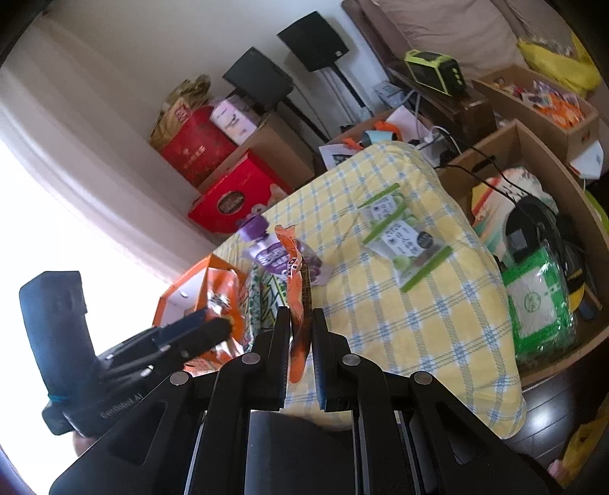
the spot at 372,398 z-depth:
5.7 cm
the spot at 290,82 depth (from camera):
67.4 cm
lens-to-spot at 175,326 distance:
17.4 cm
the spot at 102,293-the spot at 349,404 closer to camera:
The spot at 349,404
